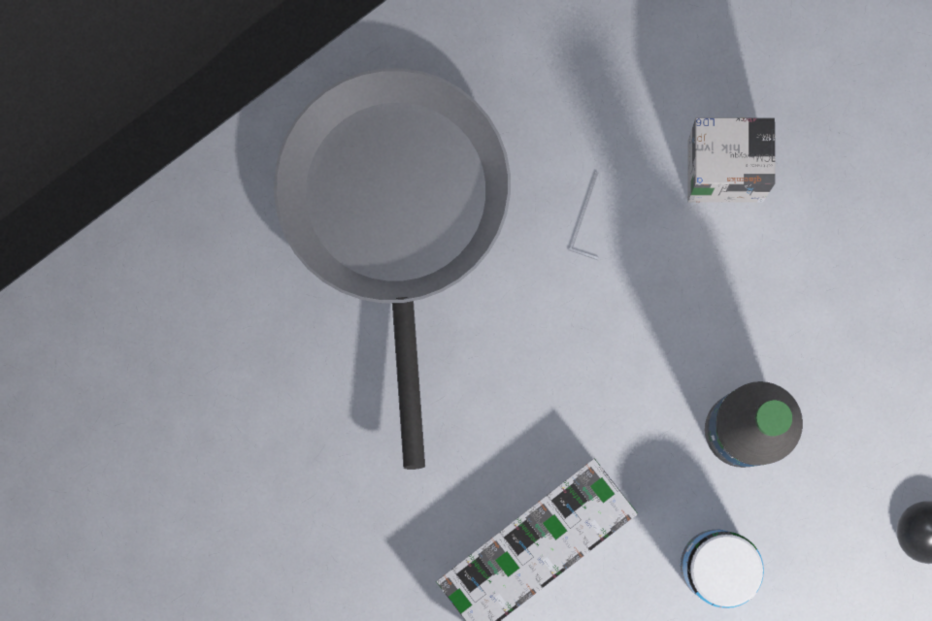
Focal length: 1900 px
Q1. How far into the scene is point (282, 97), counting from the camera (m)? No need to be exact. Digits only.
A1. 2.0

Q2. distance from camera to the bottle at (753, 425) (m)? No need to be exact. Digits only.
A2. 1.6

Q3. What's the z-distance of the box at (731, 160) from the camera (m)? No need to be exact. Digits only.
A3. 1.8

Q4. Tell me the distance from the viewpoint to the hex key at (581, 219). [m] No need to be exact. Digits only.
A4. 1.9

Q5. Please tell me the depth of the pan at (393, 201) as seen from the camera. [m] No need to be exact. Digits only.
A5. 1.9

